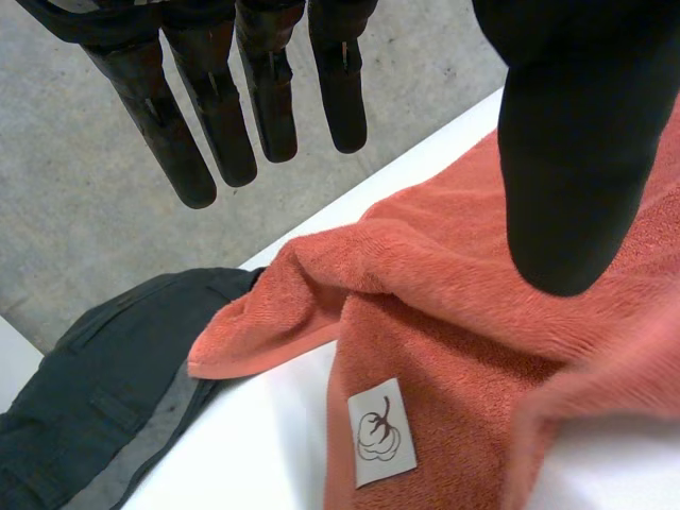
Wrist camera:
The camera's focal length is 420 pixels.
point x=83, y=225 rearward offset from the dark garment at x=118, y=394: 9.8 in
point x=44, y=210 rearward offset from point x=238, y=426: 10.5 in
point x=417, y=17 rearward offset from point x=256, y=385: 13.7 in
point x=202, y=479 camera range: 10.6 in
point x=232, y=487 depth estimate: 9.9 in
